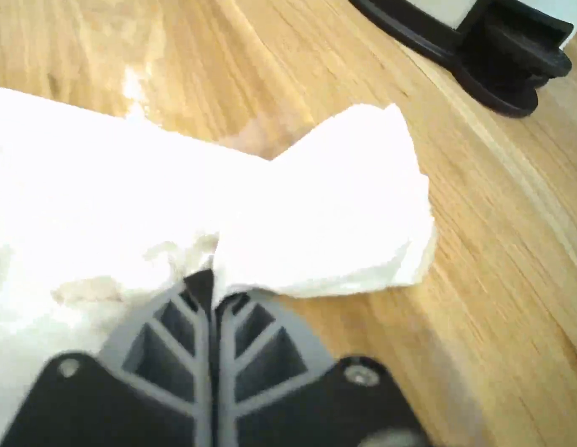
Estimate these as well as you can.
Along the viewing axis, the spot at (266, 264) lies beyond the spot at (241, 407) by 1.8 inches.
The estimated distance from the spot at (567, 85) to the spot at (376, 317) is 10.9 inches.
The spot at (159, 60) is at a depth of 6.3 inches.
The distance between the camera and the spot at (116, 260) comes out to 4.3 inches.
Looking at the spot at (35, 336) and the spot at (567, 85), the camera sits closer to the spot at (35, 336).
